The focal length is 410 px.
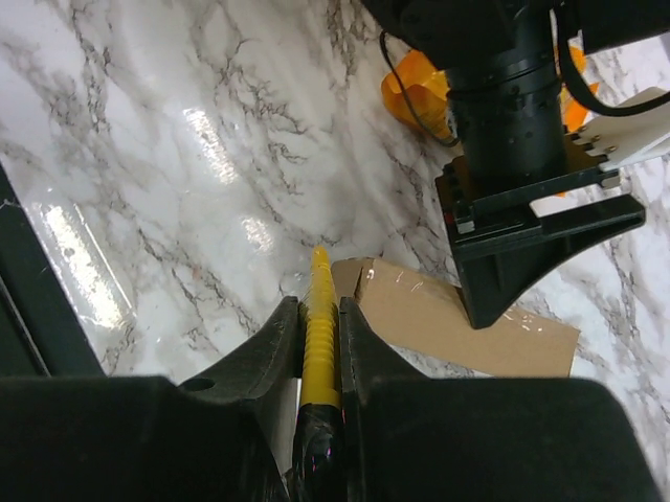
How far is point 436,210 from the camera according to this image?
1.305 ft

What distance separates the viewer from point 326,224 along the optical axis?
36.7 centimetres

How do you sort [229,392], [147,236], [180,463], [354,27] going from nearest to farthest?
[180,463] → [229,392] → [147,236] → [354,27]

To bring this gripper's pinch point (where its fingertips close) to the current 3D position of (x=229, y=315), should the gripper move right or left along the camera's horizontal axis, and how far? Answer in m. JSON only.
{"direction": "left", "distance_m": 0.083}

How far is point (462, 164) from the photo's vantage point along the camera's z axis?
27.7 cm

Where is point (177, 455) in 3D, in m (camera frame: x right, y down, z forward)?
(-0.016, 0.020, 0.041)

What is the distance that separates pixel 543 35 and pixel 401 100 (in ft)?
0.572

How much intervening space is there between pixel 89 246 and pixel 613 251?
519 mm

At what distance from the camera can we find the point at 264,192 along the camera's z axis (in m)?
0.354

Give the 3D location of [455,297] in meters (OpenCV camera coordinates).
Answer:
(0.081, 0.031, 0.284)

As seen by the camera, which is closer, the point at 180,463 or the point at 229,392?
the point at 180,463

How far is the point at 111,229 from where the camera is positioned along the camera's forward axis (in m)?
0.319

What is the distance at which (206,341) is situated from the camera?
0.330 meters

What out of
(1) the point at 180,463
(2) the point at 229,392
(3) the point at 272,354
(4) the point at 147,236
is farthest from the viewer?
(4) the point at 147,236

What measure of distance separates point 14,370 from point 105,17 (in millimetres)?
284

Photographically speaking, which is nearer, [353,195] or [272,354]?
[272,354]

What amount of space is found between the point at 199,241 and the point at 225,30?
0.615 feet

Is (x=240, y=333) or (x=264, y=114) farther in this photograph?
(x=264, y=114)

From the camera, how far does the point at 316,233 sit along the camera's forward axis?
0.363 metres

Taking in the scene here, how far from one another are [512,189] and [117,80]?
313mm

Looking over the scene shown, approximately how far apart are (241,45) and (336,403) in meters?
0.355

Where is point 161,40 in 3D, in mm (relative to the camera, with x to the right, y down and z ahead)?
(-148, -180, 343)

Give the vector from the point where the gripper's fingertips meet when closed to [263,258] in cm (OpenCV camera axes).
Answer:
(-5.7, -1.5, 20.0)

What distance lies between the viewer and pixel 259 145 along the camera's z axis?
1.171ft

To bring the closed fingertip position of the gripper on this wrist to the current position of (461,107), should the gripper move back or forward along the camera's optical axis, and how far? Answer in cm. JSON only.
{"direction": "forward", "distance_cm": 7.7}

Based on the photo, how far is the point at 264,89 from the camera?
14.28 inches

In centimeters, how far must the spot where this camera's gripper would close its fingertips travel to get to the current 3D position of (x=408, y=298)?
13.7
